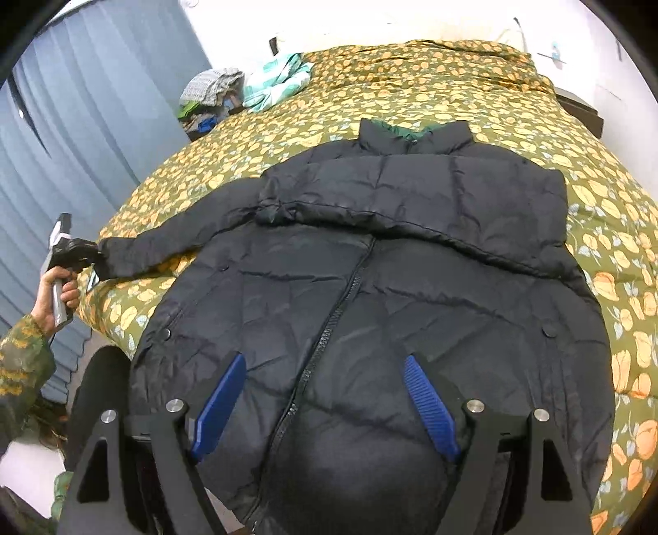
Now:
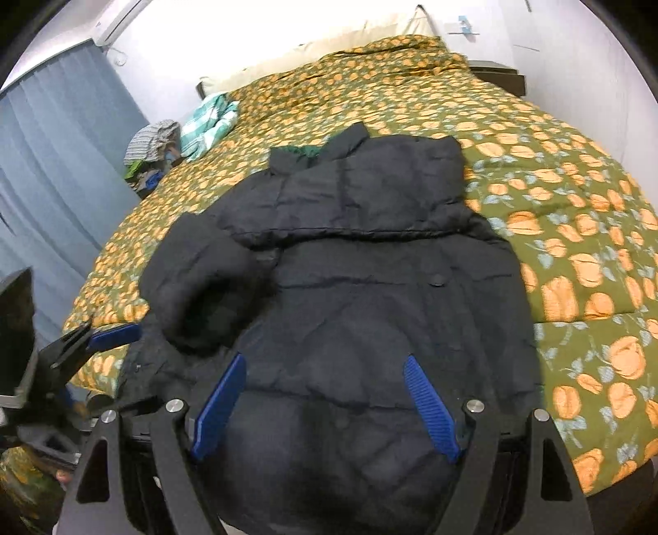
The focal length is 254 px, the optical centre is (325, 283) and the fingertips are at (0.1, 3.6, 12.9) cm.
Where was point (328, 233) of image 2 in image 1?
[443, 239]
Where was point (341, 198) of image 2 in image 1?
[456, 203]
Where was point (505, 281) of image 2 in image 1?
[601, 349]
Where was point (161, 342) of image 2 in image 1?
[199, 310]
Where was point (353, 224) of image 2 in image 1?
[469, 238]
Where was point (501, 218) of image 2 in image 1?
[590, 273]
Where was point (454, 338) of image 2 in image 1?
[560, 398]
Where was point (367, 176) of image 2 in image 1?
[481, 187]
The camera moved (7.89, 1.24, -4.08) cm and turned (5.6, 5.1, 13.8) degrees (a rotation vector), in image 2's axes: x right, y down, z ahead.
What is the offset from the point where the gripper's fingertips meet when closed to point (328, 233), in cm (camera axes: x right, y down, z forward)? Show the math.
Match in image 1: (443, 239)
Lens distortion: too large to triangulate
Depth by eye ~ 28.1 cm
Right of the camera ~ 0.4 cm
Down from the camera ~ -5.7 cm
Offset = (right, down, depth) - fingertips = (0.4, -5.7, 28.1) - (0.1, 3.6, 12.9) = (0.3, -9.3, 15.2) cm
Would the fingertips close on that exact spot? no
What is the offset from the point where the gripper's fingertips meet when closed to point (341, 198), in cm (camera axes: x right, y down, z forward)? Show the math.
Match in image 1: (456, 203)
Lens distortion: too large to triangulate
Depth by eye ~ 30.0 cm
Right of the camera ~ 1.9 cm
Down from the camera ~ -10.5 cm
Offset = (right, down, depth) - fingertips = (1.9, -10.5, 30.0) - (0.1, 3.6, 12.9) = (1.8, -14.1, 17.1) cm
Would the fingertips close on that exact spot? no
